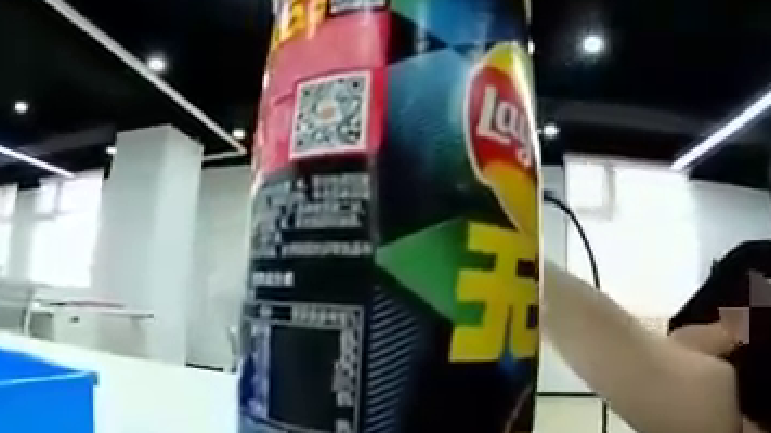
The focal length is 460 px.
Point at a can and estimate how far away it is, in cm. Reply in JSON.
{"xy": [393, 273], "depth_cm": 6.9}
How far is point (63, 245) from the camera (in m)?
4.61
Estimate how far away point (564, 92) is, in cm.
356.8
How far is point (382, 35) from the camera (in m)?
0.07
